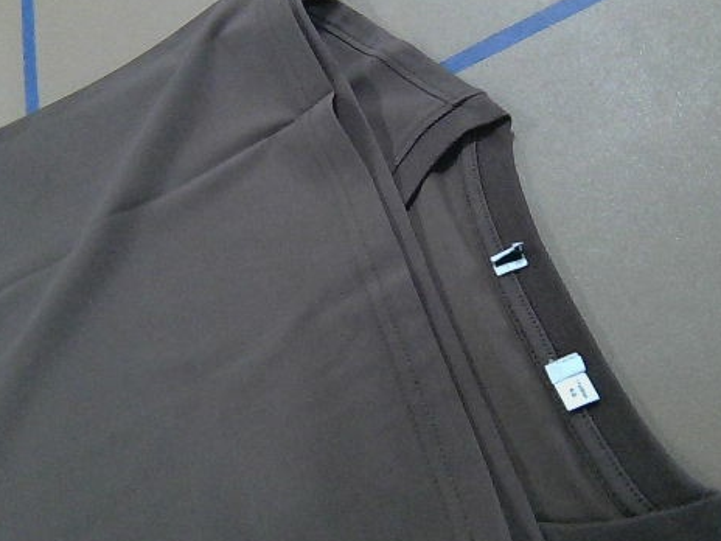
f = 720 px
**From where this photo was taken, how far away is the spot at (56,10)?
(A) 110 centimetres (B) 167 centimetres (C) 48 centimetres (D) 73 centimetres**
(C)

**Estimate the camera's range to the spot at (167,268).
(A) 75 centimetres (B) 36 centimetres**
(B)

**The spot at (369,296) is how far from the camera?
(A) 30 centimetres (B) 48 centimetres**
(A)

**The spot at (20,187) — depth?
(A) 63 centimetres (B) 43 centimetres**
(B)

**If you stretched a string from the spot at (167,268) straight to the spot at (20,187), how long would it be?
(A) 5 centimetres (B) 13 centimetres (C) 3 centimetres (D) 8 centimetres**
(B)

**Distance of the spot at (687,386) from the lens?
(A) 52 centimetres (B) 24 centimetres (C) 110 centimetres (D) 236 centimetres**
(B)

**Give me the depth of the spot at (499,443).
(A) 26 centimetres (B) 59 centimetres (C) 39 centimetres (D) 17 centimetres**
(A)

